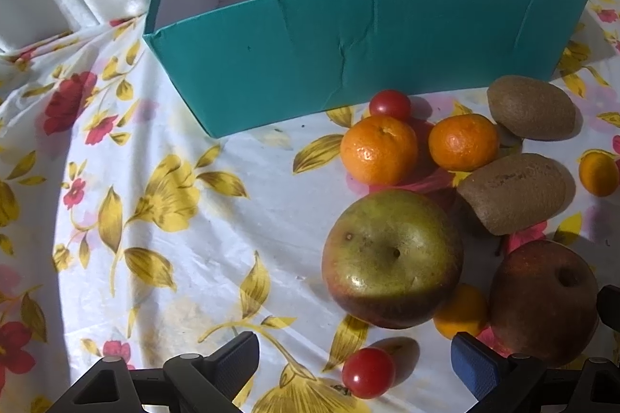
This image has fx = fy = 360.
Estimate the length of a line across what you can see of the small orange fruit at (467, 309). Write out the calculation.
Physical span ≈ 3.1 cm
Opposite edges: (445, 337), (482, 293)
Span in the image = √((482 - 445)² + (337 - 293)²) = 57 px
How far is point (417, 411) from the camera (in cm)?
18.6
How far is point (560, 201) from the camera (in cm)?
18.8
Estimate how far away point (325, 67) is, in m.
0.200
